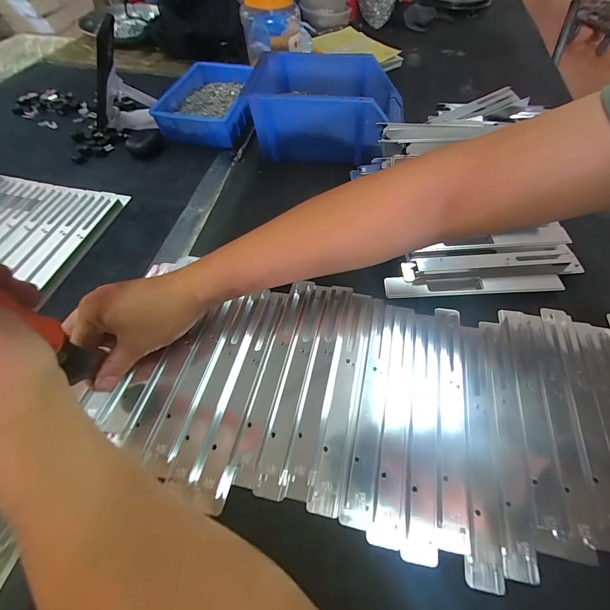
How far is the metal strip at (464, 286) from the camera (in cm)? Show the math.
Edges: (384, 288), (564, 285)
True span ~ 21.8 cm
Span in pixels = sqrt((564 - 384)**2 + (288 - 285)**2) = 180 px
Focal length ~ 310 px
Depth = focal length * true span / span in pixels = 310 * 21.8 / 180 = 37.5 cm
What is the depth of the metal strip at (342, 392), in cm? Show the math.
Edges: (361, 296), (321, 516)
True span ~ 22.3 cm
Span in pixels = sqrt((361 - 321)**2 + (516 - 296)**2) = 224 px
Depth = focal length * true span / span in pixels = 310 * 22.3 / 224 = 30.9 cm
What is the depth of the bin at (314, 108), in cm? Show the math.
Edges: (249, 108), (403, 108)
True span ~ 25.9 cm
Span in pixels = 403 - 249 = 154 px
Depth = focal length * true span / span in pixels = 310 * 25.9 / 154 = 52.1 cm
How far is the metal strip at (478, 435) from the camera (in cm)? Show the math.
Edges: (458, 313), (489, 593)
True span ~ 26.2 cm
Span in pixels = sqrt((489 - 458)**2 + (593 - 313)**2) = 282 px
Depth = focal length * true span / span in pixels = 310 * 26.2 / 282 = 28.8 cm
